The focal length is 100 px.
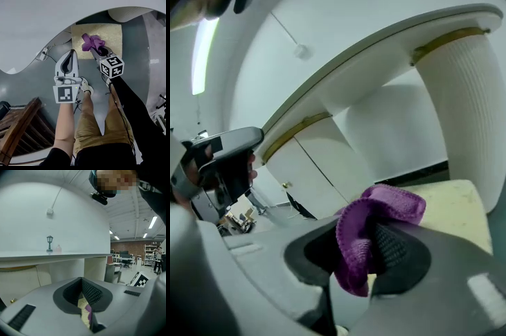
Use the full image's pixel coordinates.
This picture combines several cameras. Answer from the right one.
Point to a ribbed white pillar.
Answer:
[468,99]

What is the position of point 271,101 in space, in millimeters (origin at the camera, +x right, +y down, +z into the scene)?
(-664, -626, 845)

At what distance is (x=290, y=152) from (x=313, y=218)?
110.4 centimetres

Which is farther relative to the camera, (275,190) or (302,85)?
(275,190)

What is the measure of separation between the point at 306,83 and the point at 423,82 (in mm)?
382

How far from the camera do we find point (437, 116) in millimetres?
263

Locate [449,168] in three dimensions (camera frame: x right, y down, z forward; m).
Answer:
(0.518, 0.009, 0.325)

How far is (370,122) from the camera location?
0.633m

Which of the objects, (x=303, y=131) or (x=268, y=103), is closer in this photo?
(x=303, y=131)

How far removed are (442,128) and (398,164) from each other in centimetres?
45.9

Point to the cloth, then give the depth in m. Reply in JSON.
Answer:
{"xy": [367, 230], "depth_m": 0.092}

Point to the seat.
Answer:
[452,202]

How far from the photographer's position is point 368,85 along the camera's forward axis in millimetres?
355

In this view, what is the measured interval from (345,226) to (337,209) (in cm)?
36.1

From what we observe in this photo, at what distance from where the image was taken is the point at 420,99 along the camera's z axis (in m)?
0.424

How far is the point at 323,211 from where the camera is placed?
431 mm

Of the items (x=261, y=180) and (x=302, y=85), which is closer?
(x=302, y=85)

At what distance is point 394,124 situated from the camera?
574 millimetres

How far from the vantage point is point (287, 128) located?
306 millimetres

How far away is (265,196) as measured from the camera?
2.672 metres
